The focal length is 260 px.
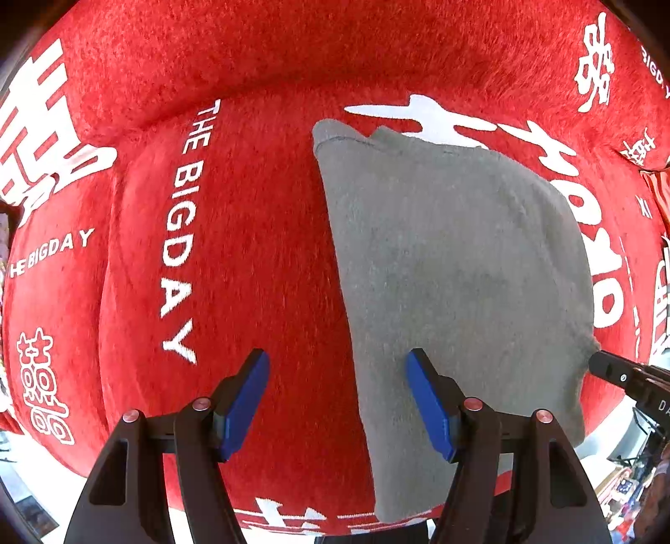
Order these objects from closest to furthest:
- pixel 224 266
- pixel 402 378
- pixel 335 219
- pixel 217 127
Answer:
pixel 402 378 < pixel 335 219 < pixel 224 266 < pixel 217 127

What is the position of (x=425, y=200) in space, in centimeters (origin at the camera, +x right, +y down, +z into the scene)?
(5.7, -5.4, 15.5)

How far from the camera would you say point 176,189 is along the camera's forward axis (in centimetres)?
21.2

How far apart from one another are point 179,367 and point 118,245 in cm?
16.0

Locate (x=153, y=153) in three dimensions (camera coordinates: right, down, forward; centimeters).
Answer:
(-23.1, -16.6, 23.6)

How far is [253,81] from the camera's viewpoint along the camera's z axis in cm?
21.4

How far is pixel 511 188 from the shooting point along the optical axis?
16.0 cm

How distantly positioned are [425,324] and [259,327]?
11.4cm

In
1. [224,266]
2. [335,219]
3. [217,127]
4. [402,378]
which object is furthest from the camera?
[217,127]

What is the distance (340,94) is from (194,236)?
0.717 feet

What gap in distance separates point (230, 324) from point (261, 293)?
3.3 centimetres

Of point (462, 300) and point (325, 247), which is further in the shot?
point (325, 247)

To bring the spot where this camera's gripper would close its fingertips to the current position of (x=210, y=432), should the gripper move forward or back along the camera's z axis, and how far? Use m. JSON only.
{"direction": "back", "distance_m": 0.065}

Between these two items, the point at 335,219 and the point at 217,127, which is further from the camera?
the point at 217,127

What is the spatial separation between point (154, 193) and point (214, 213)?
0.10 metres

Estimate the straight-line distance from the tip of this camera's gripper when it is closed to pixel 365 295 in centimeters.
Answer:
3.4

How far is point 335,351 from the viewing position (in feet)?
0.58

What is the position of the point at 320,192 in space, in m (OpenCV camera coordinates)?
(-0.013, -0.076, 0.205)

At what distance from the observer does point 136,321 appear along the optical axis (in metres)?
0.18

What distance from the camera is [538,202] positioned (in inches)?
6.21

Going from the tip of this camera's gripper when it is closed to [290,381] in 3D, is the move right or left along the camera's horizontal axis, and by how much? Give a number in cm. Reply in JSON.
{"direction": "left", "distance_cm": 3.2}

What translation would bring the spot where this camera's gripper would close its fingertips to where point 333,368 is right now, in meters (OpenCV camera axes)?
(-0.002, 0.023, 0.044)

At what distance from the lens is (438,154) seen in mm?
175

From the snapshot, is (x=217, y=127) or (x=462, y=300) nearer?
(x=462, y=300)

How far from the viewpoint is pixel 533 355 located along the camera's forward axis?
129 millimetres

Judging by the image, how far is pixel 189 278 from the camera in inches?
7.39

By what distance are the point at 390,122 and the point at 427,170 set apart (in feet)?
0.34
